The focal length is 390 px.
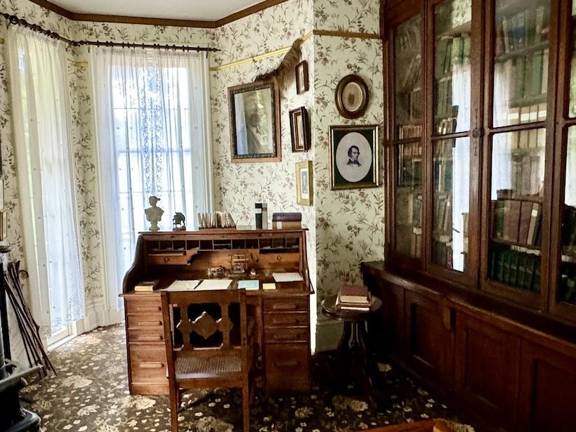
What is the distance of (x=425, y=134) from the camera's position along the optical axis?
3047 mm

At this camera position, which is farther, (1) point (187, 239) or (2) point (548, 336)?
(1) point (187, 239)

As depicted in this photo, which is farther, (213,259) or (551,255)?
(213,259)

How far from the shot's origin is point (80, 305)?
11.5 ft

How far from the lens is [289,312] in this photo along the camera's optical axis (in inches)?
108

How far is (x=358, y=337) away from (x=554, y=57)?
1.96 metres

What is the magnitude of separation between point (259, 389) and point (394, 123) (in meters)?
2.33

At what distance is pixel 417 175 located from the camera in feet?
10.6

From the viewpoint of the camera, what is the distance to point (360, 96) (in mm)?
3347

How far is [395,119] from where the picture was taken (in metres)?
3.36

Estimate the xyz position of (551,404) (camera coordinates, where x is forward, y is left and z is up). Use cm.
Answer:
(218, -123, -91)

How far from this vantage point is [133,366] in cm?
271

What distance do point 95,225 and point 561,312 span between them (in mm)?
3596

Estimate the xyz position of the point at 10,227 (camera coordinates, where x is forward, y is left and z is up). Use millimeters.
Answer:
(2821, 2263, -101)

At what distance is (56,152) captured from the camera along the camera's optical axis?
10.6ft

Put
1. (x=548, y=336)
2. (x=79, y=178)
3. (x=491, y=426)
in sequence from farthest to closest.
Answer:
(x=79, y=178), (x=491, y=426), (x=548, y=336)

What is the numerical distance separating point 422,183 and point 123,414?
2671 mm

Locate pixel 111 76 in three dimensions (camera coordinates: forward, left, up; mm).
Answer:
(3524, 1759, 1368)

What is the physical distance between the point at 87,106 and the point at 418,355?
3.58 m

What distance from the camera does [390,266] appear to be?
11.4 feet

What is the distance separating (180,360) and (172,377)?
0.13 m

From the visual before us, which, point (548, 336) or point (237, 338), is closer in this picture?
point (548, 336)

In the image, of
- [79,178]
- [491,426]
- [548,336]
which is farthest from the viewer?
[79,178]
